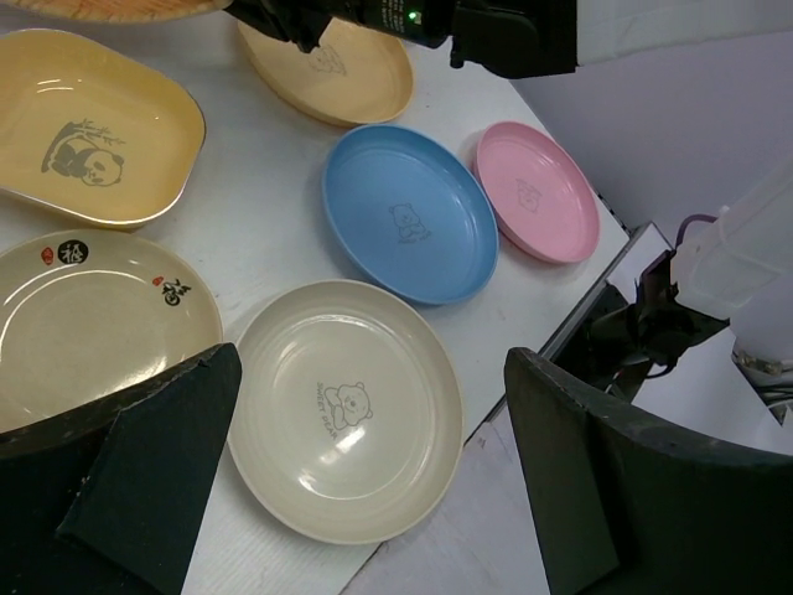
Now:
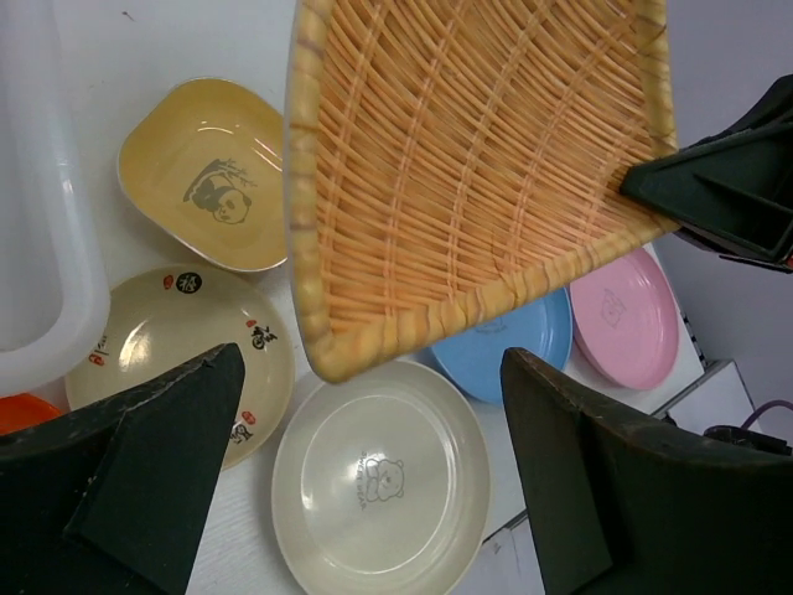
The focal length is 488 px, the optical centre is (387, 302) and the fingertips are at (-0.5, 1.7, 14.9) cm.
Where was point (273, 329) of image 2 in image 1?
[184, 280]
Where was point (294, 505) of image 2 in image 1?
[257, 447]
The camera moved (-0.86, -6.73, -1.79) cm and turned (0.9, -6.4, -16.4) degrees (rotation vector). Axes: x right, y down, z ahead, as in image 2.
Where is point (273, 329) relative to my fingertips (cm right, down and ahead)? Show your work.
Match in image 1: (184, 280)
Lens distortion: small
Corrected for the turn = (184, 280) rotated by (-0.9, 6.4, 16.4) degrees = (258, 242)
Disparity in y = 242 - 329 = -87 px
Pixels from centre = 242 - 302 = -60 px
Depth = (focal length × move down - pixels from centre × move ahead) / disparity = (488 × (-6.73) - (-60) × (-1.79)) / (-87) = (-3284.24 - 107.4) / (-87) = -3391.64 / (-87) = 39.0 cm
Right of the camera = (x - centre x) × depth / focal length = (273 - 387) × 39.0 / 488 = -9.1 cm
Down from the camera = (y - centre y) × depth / focal length = (329 - 302) × 39.0 / 488 = 2.2 cm
Offset = (right, down, depth) - fingertips = (-9.1, 2.2, 39.0) - (-0.5, 1.7, 14.9) = (-8.6, 0.5, 24.1) cm
Is that point where the fingertips would close? no
